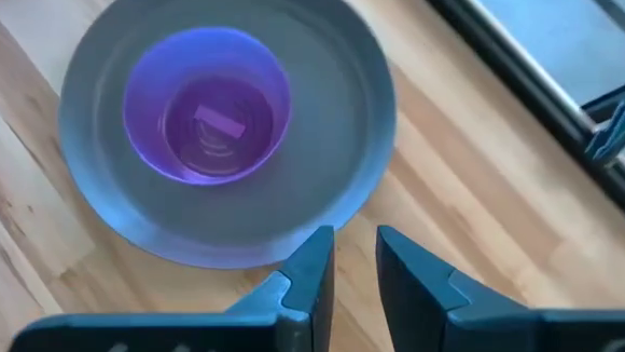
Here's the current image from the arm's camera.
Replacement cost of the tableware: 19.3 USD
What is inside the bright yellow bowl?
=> The bowl is purple rather than yellow, and a small rectangular shape is visible inside it.
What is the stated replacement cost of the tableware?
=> 19.3 USD
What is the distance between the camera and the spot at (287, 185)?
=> 29.1 cm
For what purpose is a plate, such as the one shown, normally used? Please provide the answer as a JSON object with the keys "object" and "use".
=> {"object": "plate", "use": "holding or serving food"}
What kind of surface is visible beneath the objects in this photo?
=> The objects are on a light brown wooden surface with a plank-like pattern.
